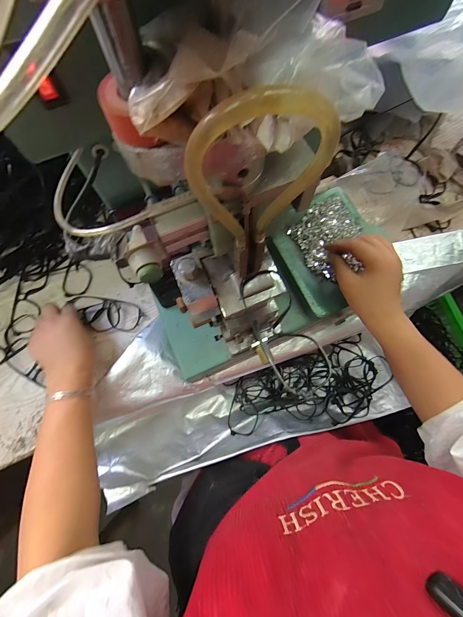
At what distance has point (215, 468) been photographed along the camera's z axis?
424 millimetres

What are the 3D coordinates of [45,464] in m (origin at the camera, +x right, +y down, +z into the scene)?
(-0.212, 0.178, 0.312)

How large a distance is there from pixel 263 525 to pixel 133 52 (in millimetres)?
336

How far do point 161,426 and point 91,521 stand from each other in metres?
0.198

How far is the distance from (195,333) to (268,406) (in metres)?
0.199

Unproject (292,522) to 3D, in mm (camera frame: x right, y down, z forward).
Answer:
(55, 191, 245)

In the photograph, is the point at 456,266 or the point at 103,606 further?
the point at 456,266

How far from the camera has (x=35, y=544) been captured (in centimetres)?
26.9

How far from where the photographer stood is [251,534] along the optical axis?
0.241m

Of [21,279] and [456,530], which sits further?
[21,279]

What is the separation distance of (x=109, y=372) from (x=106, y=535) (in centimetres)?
95.5

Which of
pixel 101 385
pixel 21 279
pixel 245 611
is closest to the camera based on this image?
pixel 245 611

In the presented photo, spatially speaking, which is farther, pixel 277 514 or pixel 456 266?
pixel 456 266

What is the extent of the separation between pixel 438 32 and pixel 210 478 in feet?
2.251

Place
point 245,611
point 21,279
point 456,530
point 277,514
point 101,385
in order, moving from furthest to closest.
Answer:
point 21,279 → point 101,385 → point 277,514 → point 456,530 → point 245,611

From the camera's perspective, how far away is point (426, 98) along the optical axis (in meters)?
0.435

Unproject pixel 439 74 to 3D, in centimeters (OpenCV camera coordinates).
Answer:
(31.2, -35.0, 40.9)

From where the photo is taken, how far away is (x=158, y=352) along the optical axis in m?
0.434

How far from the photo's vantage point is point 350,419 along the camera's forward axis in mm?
456

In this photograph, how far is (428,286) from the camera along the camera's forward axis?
1.533ft

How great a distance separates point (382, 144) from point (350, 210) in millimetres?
238

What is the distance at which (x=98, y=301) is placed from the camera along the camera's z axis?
1.566 ft

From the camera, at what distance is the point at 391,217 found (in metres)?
0.507
